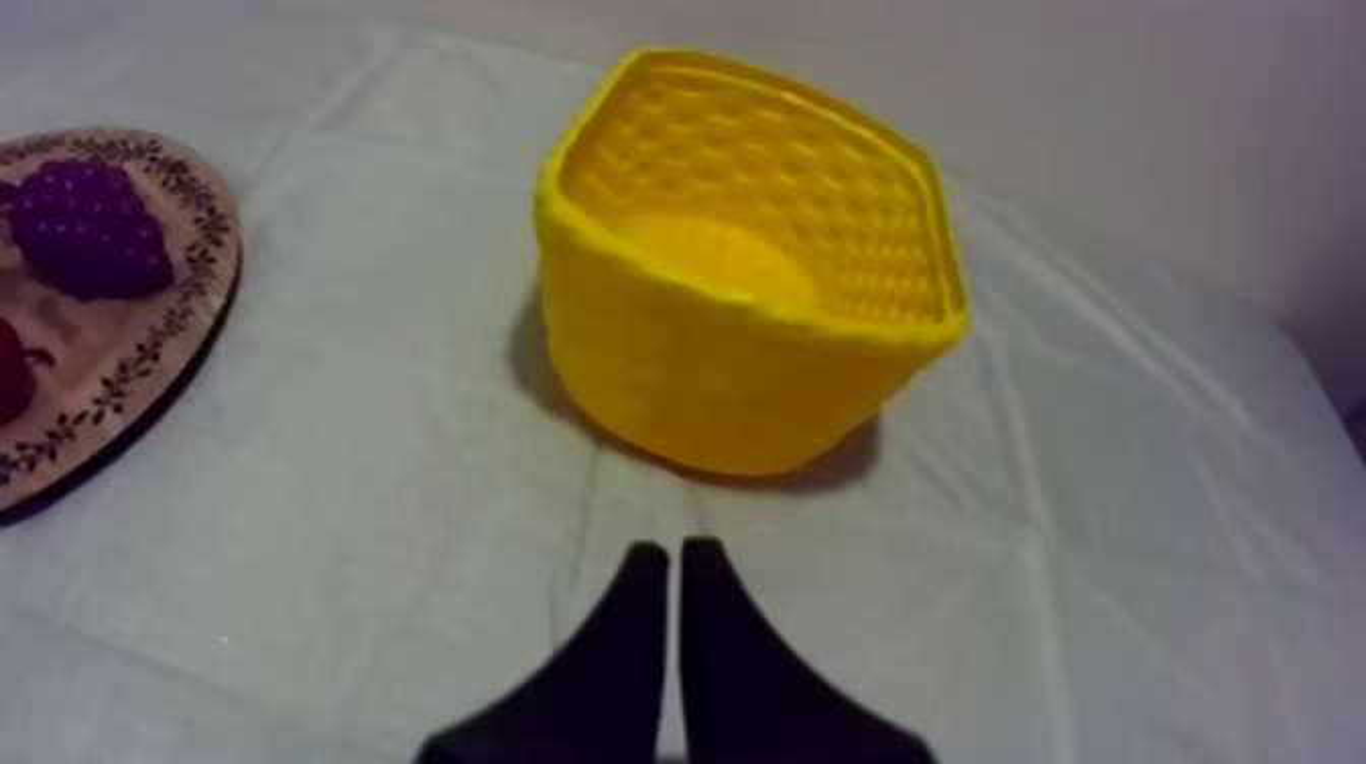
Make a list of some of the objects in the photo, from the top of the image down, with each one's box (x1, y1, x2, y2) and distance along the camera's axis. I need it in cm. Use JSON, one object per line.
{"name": "yellow basket", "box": [537, 49, 968, 475], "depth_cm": 45.6}
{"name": "decorative plate", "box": [0, 128, 242, 524], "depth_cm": 27.7}
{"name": "purple grape bunch", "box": [0, 158, 173, 299], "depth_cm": 28.2}

